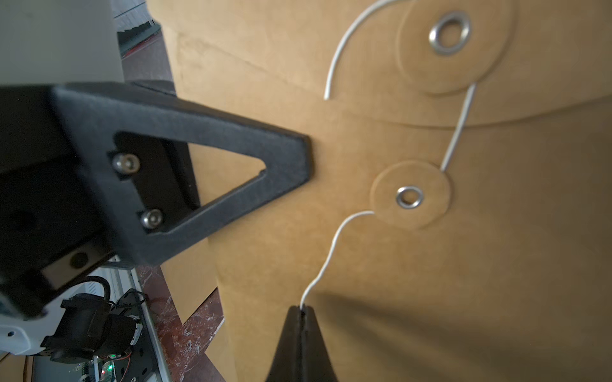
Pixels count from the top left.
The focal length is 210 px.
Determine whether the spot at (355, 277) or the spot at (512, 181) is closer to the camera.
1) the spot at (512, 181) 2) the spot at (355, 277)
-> 1
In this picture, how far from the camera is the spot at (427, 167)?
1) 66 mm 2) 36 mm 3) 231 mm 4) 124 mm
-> 1
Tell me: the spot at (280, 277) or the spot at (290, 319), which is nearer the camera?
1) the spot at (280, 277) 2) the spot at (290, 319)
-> 2
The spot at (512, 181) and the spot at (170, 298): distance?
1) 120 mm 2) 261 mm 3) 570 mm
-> 3
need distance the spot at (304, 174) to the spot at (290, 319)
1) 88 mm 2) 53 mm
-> 2
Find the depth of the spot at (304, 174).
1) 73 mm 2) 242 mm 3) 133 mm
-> 1
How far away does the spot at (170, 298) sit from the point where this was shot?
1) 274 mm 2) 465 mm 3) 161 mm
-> 2
